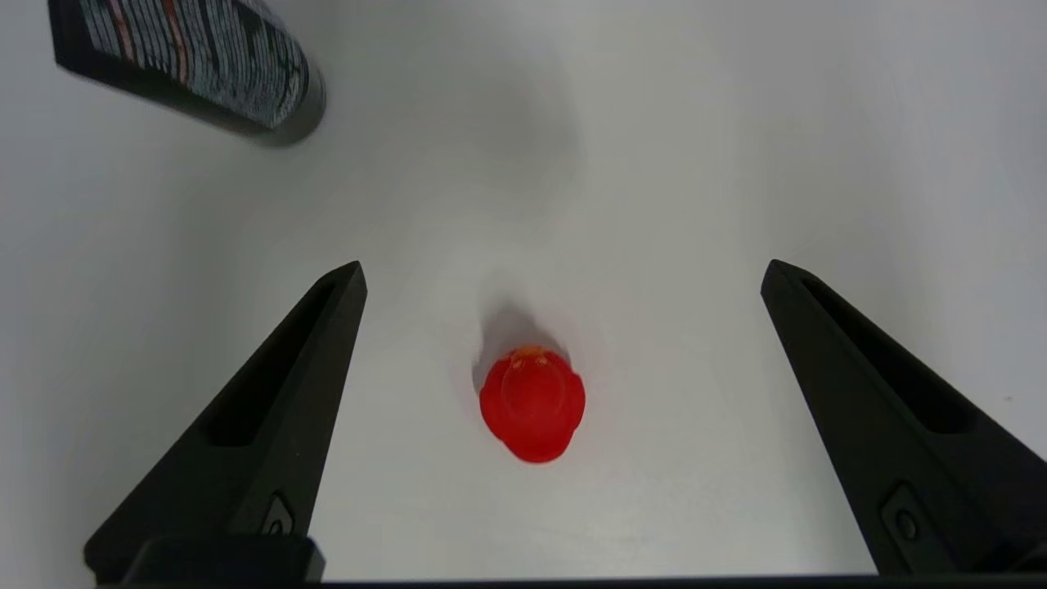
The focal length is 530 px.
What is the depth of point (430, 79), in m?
0.248
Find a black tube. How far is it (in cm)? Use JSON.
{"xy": [189, 65], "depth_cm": 14.3}
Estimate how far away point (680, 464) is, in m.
0.259
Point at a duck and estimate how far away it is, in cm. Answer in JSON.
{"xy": [532, 403], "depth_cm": 21.3}
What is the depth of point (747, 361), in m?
0.261
